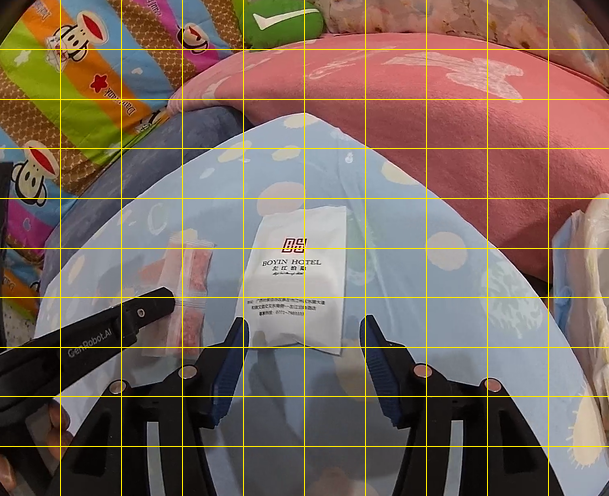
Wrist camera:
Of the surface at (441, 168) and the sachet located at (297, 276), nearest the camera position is the sachet located at (297, 276).
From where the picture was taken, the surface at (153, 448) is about 11 centimeters away.
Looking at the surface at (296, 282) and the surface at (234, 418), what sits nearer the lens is the surface at (234, 418).
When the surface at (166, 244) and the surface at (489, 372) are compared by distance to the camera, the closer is the surface at (489, 372).
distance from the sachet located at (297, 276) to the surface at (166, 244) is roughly 15 centimeters
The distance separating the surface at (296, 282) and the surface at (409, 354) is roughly 9 centimeters.
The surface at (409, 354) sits 8 centimeters from the camera.
